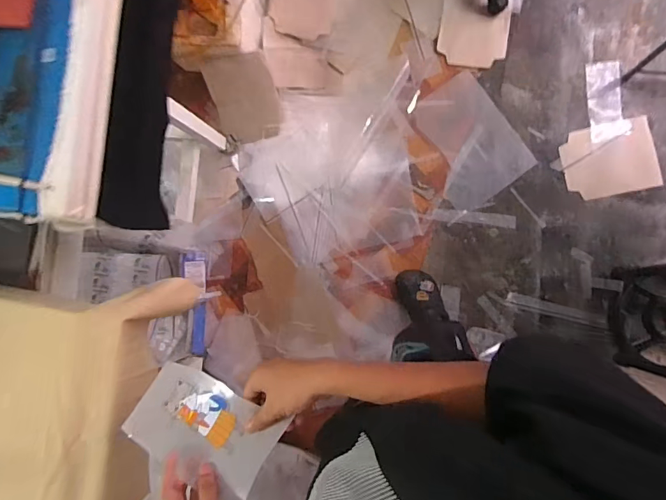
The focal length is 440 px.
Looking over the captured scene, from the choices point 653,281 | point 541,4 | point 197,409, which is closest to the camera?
point 197,409

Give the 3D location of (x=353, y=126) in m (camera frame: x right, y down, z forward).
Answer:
(0.065, -0.403, 1.423)

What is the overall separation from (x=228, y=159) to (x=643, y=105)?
1.286 metres

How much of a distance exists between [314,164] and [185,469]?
106.1cm

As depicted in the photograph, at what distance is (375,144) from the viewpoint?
141.9cm

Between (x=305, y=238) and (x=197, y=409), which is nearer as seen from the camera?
(x=197, y=409)

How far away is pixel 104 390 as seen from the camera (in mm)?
623

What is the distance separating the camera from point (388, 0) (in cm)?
143.2

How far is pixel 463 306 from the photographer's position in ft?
4.500

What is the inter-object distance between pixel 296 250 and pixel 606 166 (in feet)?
3.297

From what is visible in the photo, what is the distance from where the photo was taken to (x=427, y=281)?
1.362 metres

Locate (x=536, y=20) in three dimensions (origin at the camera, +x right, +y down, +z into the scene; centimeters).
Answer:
(64.2, -72.2, 137.9)

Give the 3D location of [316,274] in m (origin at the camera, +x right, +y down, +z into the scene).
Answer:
(-0.053, 0.081, 1.439)

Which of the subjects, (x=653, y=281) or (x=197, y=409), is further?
(x=653, y=281)

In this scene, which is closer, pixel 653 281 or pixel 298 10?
pixel 653 281

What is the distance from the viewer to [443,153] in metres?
1.387

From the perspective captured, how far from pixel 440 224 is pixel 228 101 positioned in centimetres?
77.6

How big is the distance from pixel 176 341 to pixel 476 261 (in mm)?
923

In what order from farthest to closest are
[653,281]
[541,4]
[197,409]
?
[541,4] > [653,281] > [197,409]

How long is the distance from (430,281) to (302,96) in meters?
0.719

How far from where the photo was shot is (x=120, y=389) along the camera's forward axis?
64.7cm

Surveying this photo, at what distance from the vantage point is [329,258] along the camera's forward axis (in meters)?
1.436

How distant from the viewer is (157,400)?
558 millimetres
